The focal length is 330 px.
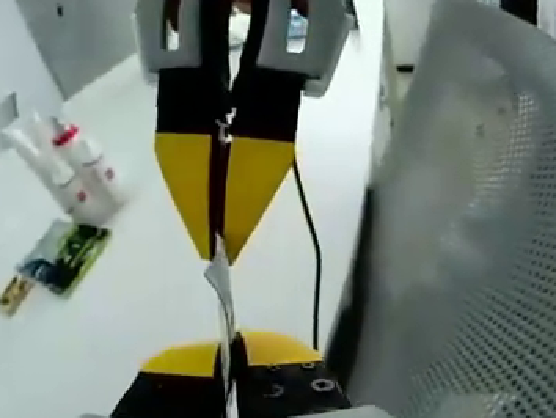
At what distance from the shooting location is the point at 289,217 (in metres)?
0.356

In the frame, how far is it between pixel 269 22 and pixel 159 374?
0.356 feet

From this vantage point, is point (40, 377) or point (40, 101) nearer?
point (40, 377)

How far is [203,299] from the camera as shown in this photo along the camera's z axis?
30.2 cm

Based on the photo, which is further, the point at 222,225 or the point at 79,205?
the point at 79,205

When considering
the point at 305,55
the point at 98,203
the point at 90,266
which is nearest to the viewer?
the point at 305,55

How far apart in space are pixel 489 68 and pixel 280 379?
0.215 meters

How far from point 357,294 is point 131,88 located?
925 mm

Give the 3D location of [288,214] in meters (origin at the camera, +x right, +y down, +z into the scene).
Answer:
(0.011, 0.006, 0.361)

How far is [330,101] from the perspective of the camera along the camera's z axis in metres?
0.521

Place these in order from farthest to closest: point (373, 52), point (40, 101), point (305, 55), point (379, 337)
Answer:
point (40, 101)
point (373, 52)
point (379, 337)
point (305, 55)

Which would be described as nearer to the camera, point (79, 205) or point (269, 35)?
point (269, 35)

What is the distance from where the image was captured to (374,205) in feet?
1.097

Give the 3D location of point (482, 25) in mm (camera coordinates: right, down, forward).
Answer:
(144, -116, 169)

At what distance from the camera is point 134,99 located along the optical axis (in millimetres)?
816

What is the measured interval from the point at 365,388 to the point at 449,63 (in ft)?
0.810

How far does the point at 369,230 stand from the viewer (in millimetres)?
323

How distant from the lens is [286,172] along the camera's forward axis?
4.09 inches

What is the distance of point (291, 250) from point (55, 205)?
0.442 m

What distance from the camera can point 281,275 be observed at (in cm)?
30.4

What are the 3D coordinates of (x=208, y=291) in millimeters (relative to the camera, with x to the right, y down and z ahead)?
(-65, 80, 308)

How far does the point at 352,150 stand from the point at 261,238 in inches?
6.63

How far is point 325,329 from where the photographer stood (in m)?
0.256
